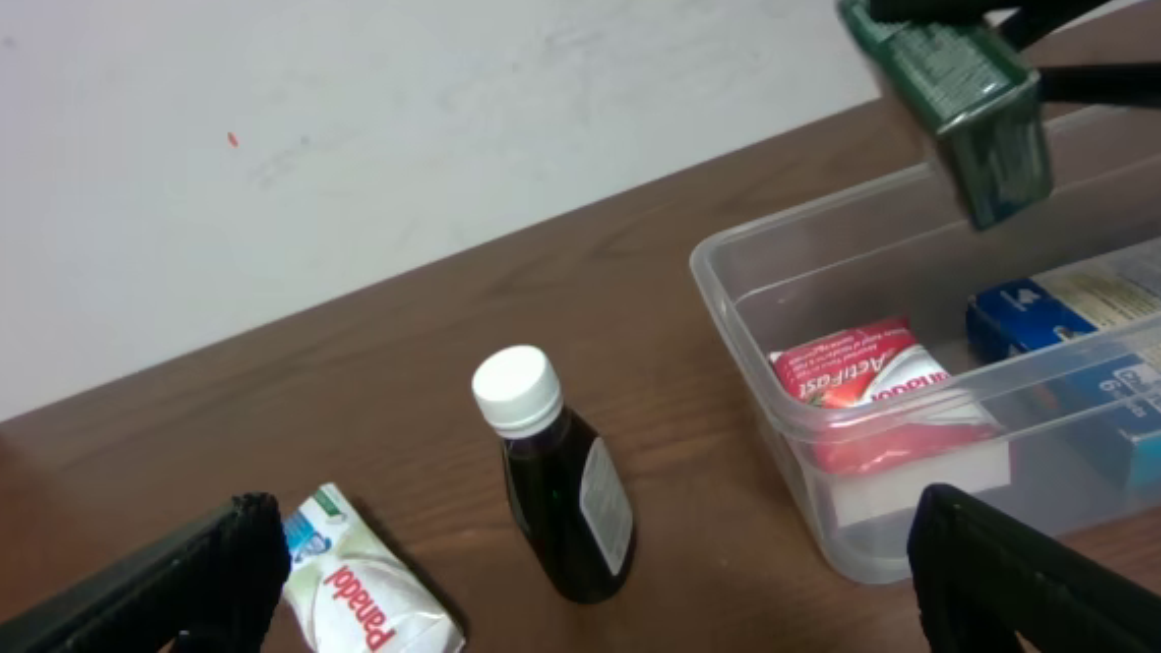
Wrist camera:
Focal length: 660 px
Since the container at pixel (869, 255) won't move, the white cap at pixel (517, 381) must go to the right in the image to meet it.
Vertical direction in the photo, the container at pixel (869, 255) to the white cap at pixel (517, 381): down.
